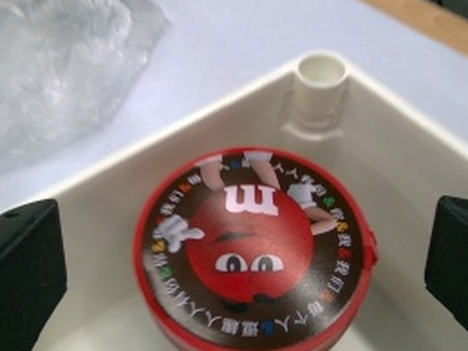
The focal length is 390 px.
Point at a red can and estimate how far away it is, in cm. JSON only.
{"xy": [255, 252], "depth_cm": 10.3}
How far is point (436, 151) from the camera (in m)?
0.119
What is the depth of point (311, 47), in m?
0.271
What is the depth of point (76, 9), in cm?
25.5
